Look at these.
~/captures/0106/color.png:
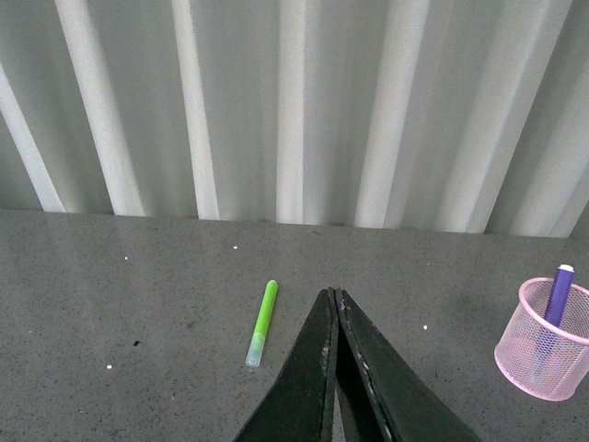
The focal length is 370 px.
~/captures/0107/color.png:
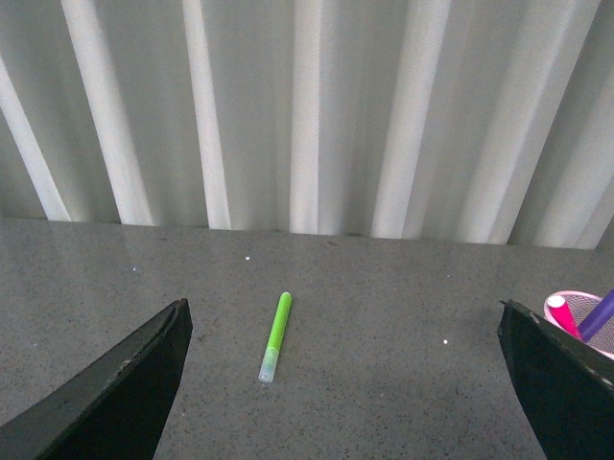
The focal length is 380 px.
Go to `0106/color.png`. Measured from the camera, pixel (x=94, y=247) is 59.4cm away.
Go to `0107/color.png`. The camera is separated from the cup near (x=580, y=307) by 41.3cm.
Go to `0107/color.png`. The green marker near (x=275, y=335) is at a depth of 45.8cm.
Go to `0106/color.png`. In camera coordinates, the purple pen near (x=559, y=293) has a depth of 39.3cm.
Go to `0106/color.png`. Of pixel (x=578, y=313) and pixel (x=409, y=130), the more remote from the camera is pixel (x=409, y=130).
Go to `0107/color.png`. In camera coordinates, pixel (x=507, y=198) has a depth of 62.6cm.
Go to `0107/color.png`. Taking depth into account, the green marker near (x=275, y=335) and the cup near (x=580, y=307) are 34.1cm apart.
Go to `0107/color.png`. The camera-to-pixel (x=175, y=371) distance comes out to 9.1cm.
